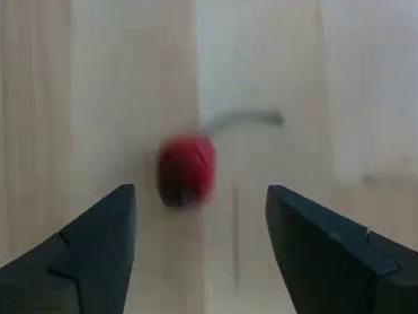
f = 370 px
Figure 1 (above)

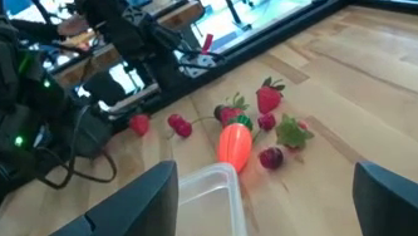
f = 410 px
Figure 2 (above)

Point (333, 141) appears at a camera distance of 410 mm.
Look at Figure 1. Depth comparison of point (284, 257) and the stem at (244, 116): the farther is the stem at (244, 116).
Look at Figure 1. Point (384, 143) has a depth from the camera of 132 mm.
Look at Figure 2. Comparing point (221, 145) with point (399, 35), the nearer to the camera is point (221, 145).
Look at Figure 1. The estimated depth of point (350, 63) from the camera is 133 mm.
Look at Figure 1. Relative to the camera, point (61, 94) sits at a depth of 120 mm.
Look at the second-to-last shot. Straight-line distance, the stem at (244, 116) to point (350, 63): 43 mm.
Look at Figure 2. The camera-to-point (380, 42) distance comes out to 548 mm.
